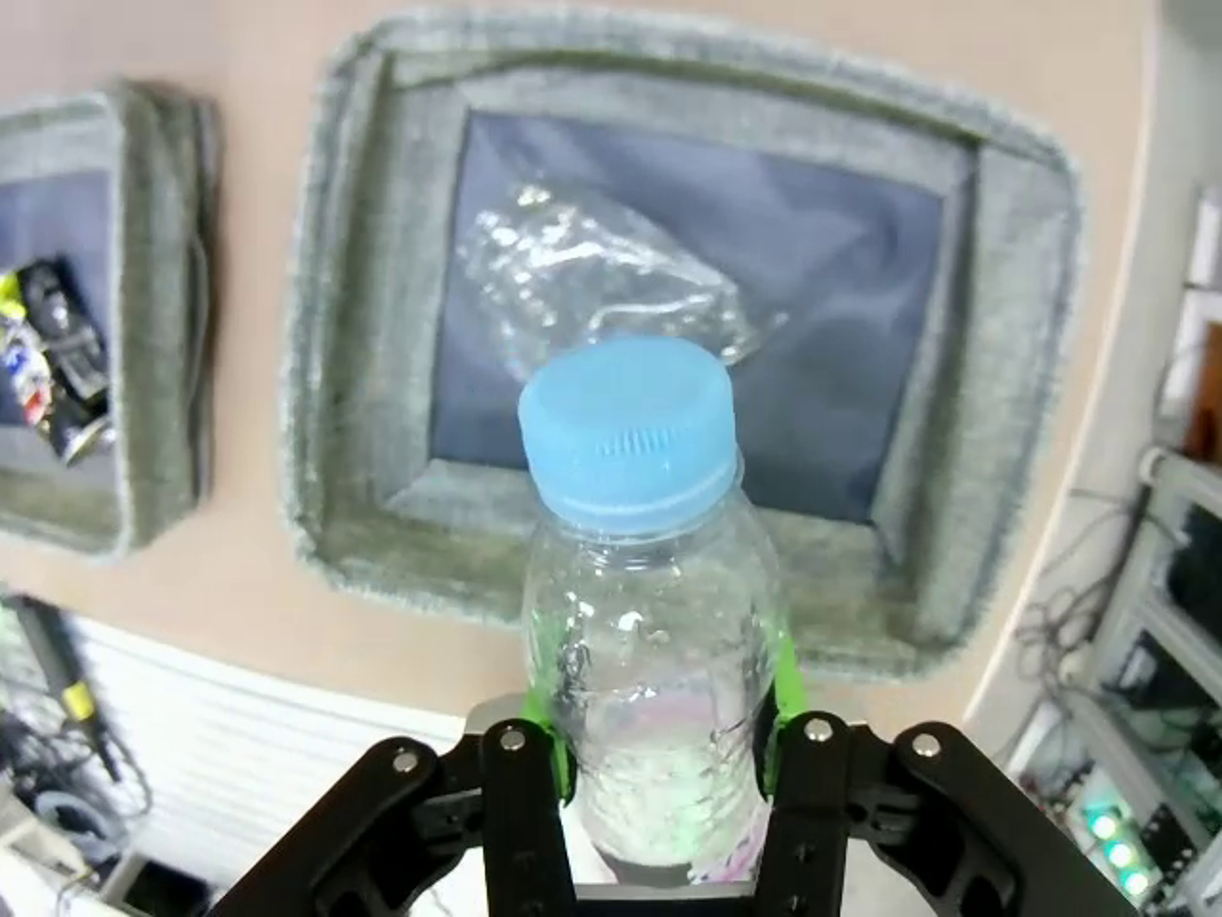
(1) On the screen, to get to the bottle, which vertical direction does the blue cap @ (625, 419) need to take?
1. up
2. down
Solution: 2
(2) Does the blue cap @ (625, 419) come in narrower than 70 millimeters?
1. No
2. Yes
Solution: 2
